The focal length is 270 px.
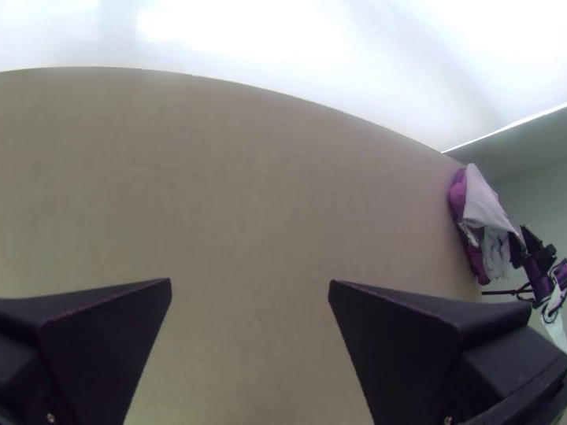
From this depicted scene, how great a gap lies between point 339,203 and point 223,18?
0.425 meters

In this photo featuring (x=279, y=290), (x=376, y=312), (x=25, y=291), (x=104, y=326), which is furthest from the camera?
(x=279, y=290)

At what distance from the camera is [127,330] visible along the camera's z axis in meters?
0.067

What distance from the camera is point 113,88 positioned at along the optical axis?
0.875 feet

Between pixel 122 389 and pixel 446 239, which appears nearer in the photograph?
pixel 122 389

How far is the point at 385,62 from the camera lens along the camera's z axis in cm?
58.6

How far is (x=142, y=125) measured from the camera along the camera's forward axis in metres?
0.279

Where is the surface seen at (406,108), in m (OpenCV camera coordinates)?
(0.416, -0.341, 0.788)

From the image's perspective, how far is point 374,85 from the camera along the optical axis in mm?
679

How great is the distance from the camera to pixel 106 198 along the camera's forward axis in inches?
9.70

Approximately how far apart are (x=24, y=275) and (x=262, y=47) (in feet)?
1.977

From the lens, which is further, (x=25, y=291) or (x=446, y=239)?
(x=446, y=239)

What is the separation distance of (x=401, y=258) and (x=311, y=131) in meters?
0.277

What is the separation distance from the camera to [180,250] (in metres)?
0.279

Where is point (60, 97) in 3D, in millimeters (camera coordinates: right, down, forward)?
(-269, -147, 228)

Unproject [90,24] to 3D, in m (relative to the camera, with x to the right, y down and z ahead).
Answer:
(-0.369, -0.391, 0.343)

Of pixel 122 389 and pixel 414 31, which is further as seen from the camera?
pixel 414 31

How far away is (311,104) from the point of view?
422mm

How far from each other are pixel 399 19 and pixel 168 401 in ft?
2.553

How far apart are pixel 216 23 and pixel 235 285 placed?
49.7 cm

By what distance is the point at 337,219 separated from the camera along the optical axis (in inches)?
15.70

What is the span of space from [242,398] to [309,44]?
0.669 metres

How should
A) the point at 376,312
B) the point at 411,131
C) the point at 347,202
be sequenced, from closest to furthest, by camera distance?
the point at 376,312, the point at 347,202, the point at 411,131
